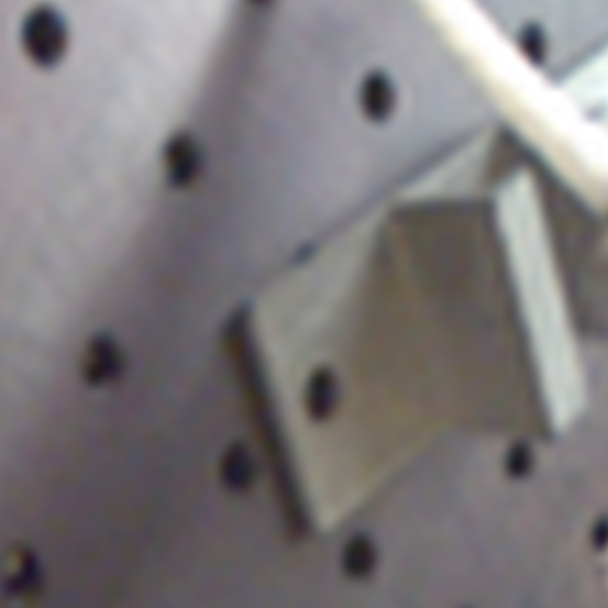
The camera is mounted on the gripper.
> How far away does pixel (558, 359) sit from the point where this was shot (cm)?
16.9cm
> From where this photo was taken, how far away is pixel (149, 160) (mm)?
163mm
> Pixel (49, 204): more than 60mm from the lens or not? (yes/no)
Yes
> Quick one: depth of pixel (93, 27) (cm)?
15.8cm
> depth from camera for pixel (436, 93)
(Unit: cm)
18.9cm
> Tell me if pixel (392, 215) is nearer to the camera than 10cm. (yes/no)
No
